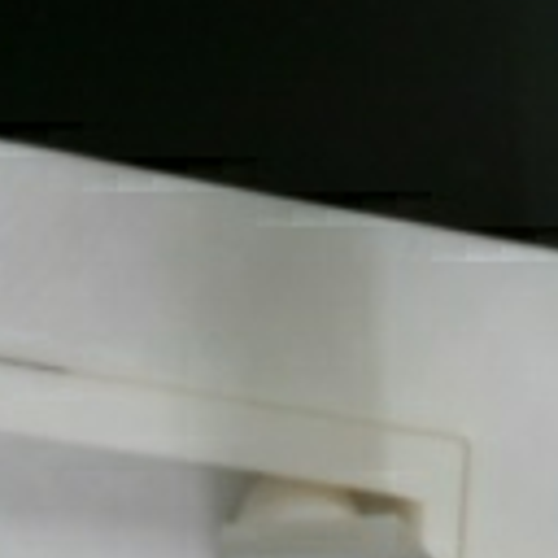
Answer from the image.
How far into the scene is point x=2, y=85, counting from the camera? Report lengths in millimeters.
143
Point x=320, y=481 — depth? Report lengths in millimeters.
119
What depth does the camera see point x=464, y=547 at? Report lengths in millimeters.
120
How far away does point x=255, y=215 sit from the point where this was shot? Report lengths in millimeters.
118
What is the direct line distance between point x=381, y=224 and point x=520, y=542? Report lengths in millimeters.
40
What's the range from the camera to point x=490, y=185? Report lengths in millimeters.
148
